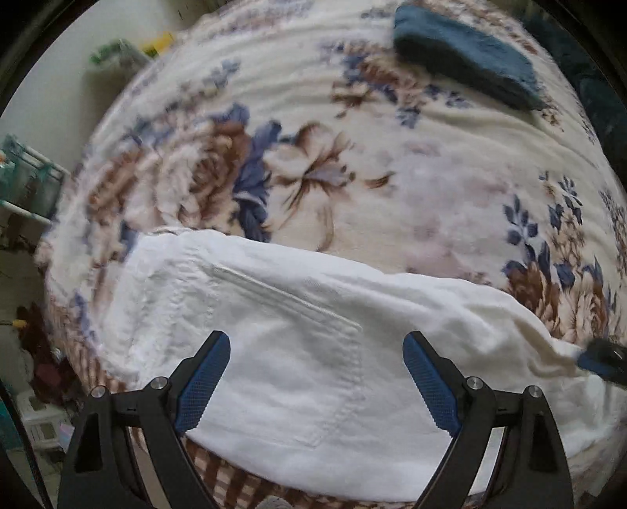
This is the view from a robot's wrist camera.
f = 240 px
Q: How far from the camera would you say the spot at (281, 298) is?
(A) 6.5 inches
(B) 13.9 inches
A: A
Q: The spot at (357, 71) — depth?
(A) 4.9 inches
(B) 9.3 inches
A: B
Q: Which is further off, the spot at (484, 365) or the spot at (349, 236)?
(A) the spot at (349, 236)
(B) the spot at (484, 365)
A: A
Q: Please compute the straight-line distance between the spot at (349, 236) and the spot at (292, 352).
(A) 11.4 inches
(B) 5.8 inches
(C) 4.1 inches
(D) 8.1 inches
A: C
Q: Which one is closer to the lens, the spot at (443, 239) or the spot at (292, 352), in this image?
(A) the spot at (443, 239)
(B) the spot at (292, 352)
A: B
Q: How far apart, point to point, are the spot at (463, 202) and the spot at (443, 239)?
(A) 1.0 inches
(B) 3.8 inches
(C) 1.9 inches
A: C
